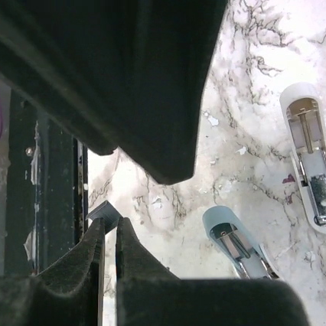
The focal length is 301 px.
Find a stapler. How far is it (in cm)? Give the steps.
Pixel: (222, 223)
Endpoints: (226, 257), (251, 236)
Size in the image = √((251 − 226)² + (257 − 236)²) = 33 px
Physical size ≈ 2.4 cm
Distance from the camera = focal length × physical size / size in the image = 301 × 2.4 / 33 = 21.9 cm
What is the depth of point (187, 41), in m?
0.081
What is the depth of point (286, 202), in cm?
24.2
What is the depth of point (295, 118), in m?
0.196
